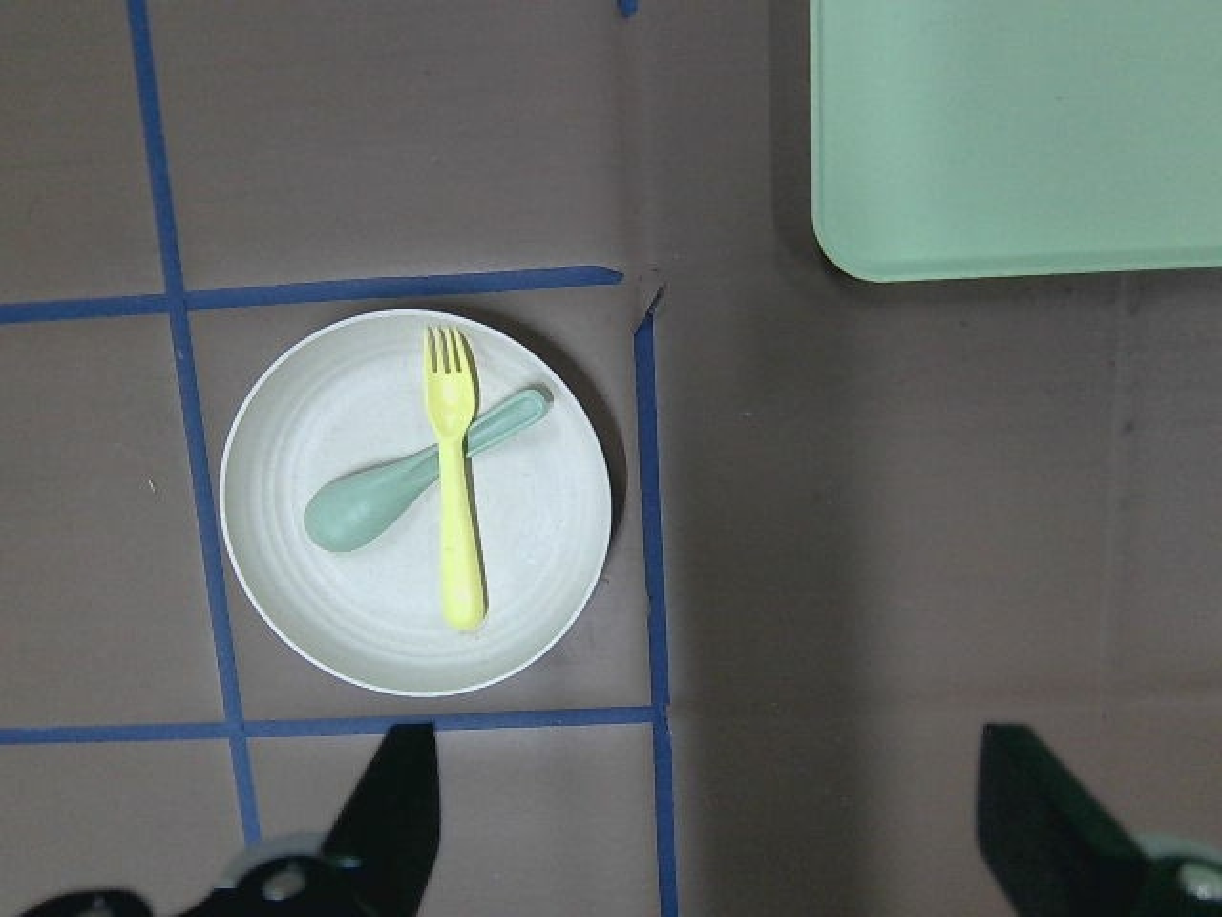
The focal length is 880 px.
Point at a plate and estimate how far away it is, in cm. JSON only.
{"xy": [337, 405], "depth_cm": 46.5}
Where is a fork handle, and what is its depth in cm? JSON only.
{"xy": [464, 602], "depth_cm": 47.4}
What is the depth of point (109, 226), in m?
0.454
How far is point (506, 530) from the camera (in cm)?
47.6
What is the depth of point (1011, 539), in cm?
46.8
